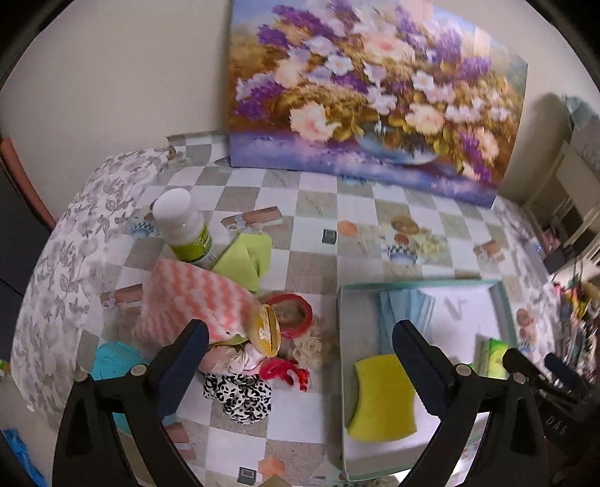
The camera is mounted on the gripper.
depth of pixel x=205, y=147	43.0 centimetres.
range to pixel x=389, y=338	24.3 centimetres.
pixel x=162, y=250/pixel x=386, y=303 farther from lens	Pixel x=162, y=250.
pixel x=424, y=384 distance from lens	7.2 centimetres.
